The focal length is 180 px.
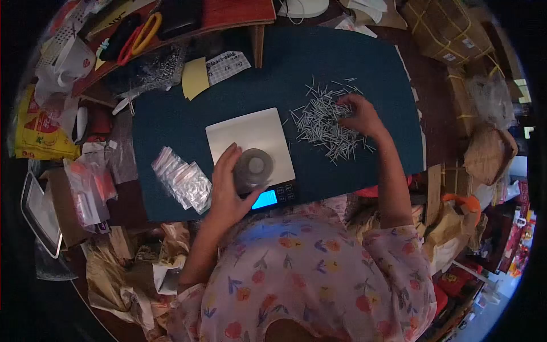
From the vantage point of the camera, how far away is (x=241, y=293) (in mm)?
187

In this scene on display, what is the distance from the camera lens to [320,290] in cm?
17.8

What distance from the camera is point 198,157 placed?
380 millimetres

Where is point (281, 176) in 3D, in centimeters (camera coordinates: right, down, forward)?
(1.6, 1.2, 35.9)

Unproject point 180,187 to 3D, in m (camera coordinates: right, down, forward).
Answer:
(-0.226, 0.041, 0.381)

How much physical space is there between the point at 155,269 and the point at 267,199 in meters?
0.545

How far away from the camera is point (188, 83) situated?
0.356 metres

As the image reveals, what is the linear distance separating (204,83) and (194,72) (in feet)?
0.168

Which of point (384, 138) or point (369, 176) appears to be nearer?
point (384, 138)

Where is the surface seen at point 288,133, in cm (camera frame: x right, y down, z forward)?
(3.5, -8.3, 39.6)

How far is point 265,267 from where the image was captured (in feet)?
0.719

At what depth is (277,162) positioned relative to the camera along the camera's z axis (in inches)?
13.99

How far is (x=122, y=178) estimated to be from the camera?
37.3 centimetres

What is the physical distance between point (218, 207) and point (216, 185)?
3.8 cm

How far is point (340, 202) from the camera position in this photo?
1.579 ft

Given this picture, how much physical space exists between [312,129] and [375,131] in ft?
0.477

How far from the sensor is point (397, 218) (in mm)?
301

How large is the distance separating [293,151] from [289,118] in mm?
78

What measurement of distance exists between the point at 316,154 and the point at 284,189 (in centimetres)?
11.1
